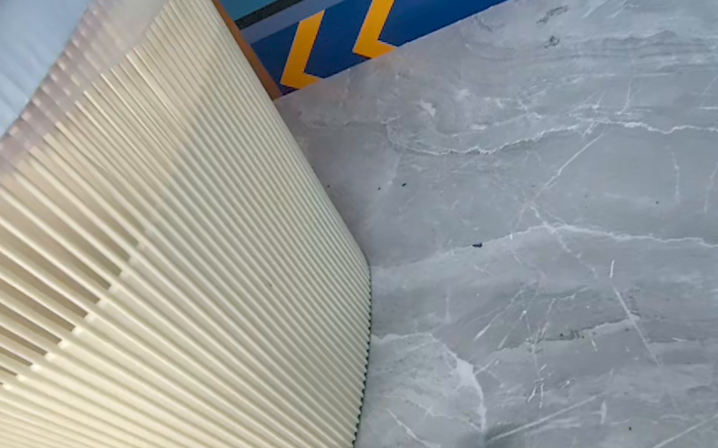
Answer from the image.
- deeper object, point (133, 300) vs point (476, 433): point (476, 433)
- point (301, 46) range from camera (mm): 614
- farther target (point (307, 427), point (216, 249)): point (307, 427)
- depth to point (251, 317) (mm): 285
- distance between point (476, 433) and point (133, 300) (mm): 202
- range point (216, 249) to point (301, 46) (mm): 387
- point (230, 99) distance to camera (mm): 299
